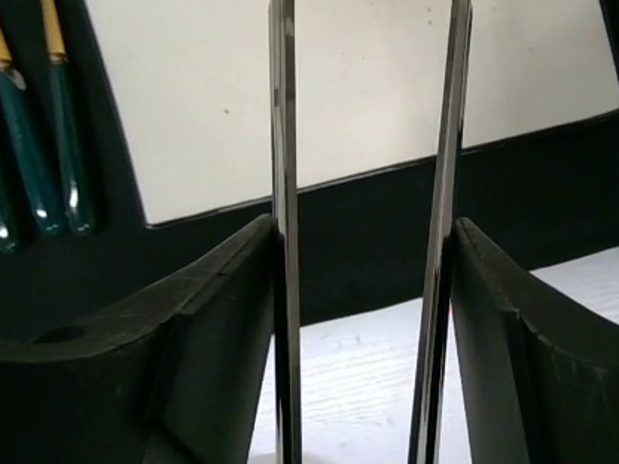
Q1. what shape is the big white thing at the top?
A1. It looks rectangular with slightly rounded corners.

Q2. State whether the white square plate located at (344, 87) appears left or right of the gripper.
A2. left

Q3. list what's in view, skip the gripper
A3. white flat plate or board, teal-handled utensils, black mat, white surface

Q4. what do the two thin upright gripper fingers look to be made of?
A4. They look like shiny metal.

